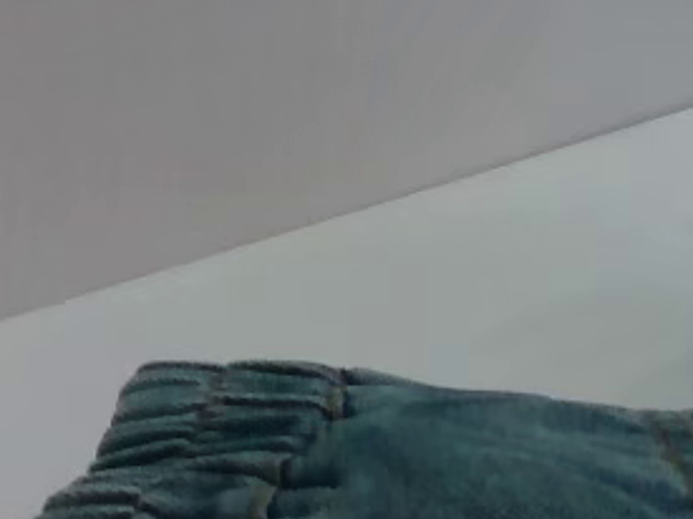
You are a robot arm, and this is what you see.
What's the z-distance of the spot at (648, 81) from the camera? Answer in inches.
Roughly 24.9in.
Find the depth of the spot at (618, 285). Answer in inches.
Close to 18.9in.
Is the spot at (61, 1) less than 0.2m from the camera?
No
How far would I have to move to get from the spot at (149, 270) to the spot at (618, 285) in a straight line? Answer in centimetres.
I'd say 14.3cm.
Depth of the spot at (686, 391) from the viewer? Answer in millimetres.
Approximately 410mm.
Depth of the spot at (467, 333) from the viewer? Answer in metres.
Roughly 0.440m from the viewpoint.
